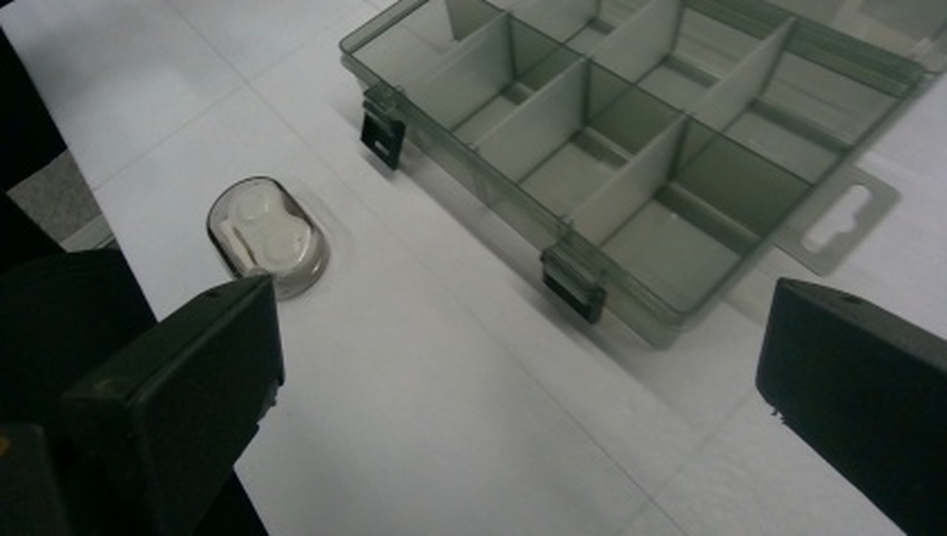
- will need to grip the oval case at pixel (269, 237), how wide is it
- 4.0cm
